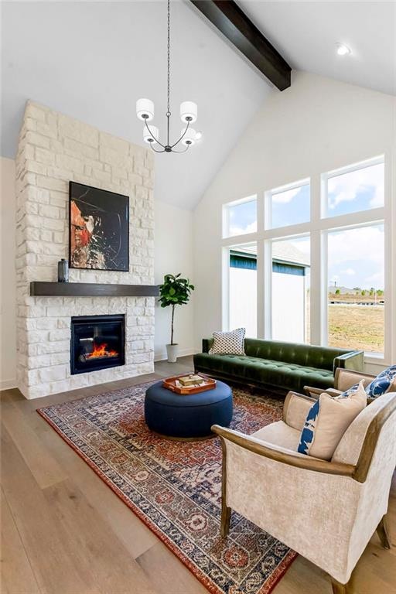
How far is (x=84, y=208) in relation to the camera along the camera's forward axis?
4.38 meters

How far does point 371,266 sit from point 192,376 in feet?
9.93

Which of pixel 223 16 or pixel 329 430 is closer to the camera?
pixel 329 430

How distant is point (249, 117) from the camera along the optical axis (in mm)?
5477

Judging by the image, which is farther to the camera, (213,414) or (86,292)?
(86,292)

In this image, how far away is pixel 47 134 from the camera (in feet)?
13.2

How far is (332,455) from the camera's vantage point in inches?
53.1

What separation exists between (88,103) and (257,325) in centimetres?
439

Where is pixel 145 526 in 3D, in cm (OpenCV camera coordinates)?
(-31, 136, 176)

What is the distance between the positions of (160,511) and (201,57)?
5.34 metres

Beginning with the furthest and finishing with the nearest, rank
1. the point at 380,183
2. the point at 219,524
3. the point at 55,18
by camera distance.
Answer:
the point at 380,183, the point at 55,18, the point at 219,524

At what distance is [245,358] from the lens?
177 inches

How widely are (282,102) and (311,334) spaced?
3.93 m

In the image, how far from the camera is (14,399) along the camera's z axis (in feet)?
12.6

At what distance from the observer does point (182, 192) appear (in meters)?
6.23

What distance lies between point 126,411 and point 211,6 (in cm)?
480

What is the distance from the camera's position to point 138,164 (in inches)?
200

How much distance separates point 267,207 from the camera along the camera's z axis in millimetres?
5398

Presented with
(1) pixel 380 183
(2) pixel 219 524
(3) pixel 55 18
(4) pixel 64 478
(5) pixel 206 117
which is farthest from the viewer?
(5) pixel 206 117

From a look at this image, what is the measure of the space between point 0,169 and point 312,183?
4677 mm

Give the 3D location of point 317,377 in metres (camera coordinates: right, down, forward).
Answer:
(1.39, 0.93, 3.46)

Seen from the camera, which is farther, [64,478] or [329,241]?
[329,241]

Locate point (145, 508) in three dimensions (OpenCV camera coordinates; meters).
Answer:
(-0.34, 1.36, 1.91)
